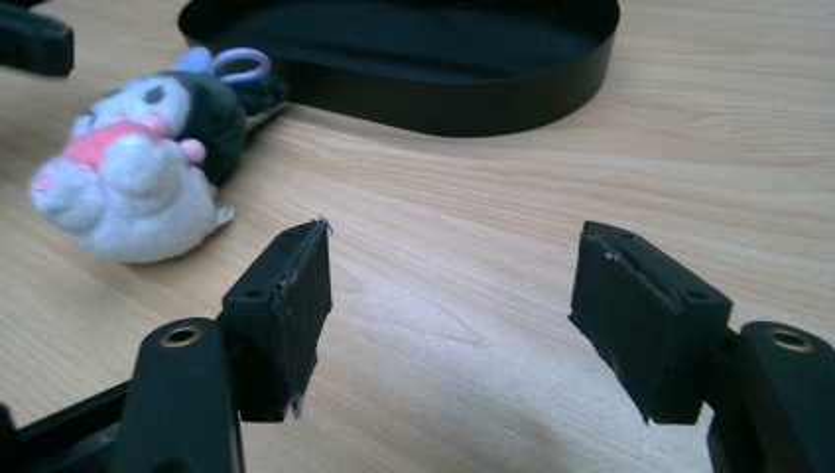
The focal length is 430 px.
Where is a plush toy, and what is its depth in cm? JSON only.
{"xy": [123, 192], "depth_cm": 14.5}
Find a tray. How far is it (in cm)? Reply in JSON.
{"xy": [436, 67], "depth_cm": 26.0}
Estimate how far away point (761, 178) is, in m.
0.176
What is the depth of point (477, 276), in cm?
15.8
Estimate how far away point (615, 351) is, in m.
0.082
